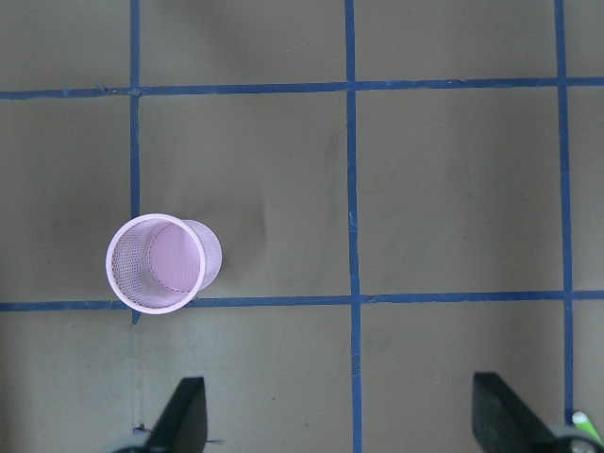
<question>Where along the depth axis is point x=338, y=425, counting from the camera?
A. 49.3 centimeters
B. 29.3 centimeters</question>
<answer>A</answer>
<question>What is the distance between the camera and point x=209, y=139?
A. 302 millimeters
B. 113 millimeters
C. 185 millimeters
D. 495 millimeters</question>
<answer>D</answer>
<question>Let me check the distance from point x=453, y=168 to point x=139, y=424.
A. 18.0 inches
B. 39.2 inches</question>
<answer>A</answer>
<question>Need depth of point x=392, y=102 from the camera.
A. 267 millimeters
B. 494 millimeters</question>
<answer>B</answer>
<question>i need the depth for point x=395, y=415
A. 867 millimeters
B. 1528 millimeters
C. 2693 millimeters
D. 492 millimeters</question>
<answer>D</answer>
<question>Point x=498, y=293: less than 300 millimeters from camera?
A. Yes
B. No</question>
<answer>B</answer>
